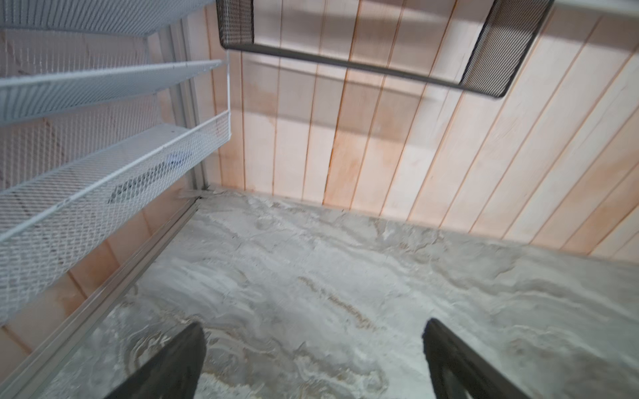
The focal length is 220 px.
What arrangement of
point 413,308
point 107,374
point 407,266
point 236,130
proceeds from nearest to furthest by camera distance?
1. point 107,374
2. point 413,308
3. point 407,266
4. point 236,130

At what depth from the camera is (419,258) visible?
1.346 ft

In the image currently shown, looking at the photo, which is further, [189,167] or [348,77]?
[348,77]

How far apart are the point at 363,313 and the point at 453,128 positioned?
35.9cm

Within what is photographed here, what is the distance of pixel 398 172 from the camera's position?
0.480 metres

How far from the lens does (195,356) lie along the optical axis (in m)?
0.087

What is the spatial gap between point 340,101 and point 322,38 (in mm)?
99

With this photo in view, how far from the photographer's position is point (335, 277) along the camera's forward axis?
351 mm

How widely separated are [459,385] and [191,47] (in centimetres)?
52.3

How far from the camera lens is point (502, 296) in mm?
369

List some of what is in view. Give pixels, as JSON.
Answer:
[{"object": "white wire mesh basket rack", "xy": [104, 173]}, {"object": "black mesh basket", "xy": [380, 52]}]

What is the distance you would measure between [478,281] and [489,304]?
4.1cm

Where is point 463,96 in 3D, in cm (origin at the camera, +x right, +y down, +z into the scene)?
(26.7, -18.1, 40.0)

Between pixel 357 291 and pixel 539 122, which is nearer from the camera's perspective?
pixel 357 291

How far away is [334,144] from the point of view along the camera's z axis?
0.465m

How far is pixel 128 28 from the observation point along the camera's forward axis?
0.259 m

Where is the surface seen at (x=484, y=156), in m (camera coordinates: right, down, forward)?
(0.339, -0.090, 0.445)

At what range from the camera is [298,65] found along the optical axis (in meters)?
0.403
